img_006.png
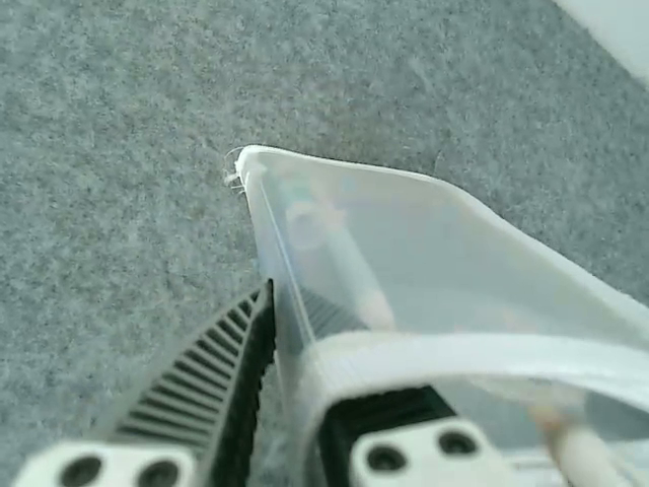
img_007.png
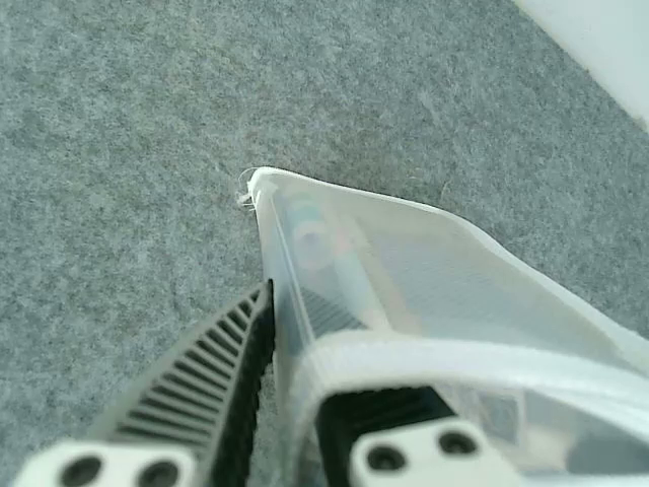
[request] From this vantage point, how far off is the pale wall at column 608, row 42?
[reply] approx. 13.4in
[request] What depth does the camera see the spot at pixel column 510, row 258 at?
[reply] approx. 12.4in
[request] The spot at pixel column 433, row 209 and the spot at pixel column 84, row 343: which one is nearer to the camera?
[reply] the spot at pixel column 84, row 343
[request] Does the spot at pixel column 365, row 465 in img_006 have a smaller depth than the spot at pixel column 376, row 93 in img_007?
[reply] yep
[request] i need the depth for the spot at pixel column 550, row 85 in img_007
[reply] approx. 13.5in
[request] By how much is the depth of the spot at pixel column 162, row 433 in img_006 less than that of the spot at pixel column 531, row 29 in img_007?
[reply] 10.3in
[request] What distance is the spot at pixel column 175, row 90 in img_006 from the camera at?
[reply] approx. 10.2in
